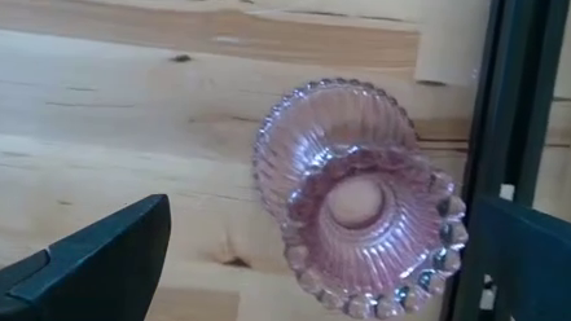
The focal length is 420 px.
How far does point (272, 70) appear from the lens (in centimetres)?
16.6

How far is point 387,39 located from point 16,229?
0.17m

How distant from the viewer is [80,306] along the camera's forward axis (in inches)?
2.73

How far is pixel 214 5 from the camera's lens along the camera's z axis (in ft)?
0.54

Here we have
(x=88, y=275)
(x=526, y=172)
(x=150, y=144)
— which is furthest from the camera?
(x=150, y=144)

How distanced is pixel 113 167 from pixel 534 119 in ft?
0.54

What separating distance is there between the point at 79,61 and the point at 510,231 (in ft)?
0.54

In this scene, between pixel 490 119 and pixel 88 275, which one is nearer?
pixel 88 275

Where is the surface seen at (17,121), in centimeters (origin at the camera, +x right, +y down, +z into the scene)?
(-11.2, -1.7, 17.4)

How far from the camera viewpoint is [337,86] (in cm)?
16.1

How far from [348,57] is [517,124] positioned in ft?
0.22

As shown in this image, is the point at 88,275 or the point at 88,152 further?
the point at 88,152

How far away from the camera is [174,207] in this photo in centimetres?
17.8

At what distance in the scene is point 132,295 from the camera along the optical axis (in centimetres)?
8.7

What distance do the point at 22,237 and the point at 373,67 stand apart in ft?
0.54

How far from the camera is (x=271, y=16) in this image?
16.3cm

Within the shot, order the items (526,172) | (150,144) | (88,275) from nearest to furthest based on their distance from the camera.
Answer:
(88,275) < (526,172) < (150,144)

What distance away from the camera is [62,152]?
0.17m

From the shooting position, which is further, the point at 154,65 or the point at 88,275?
the point at 154,65

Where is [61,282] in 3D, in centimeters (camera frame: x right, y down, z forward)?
(-3.4, 1.8, 6.4)

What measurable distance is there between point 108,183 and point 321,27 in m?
0.11

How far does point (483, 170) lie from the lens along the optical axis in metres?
0.16

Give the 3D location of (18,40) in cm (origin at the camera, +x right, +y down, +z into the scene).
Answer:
(-10.9, -4.9, 16.8)
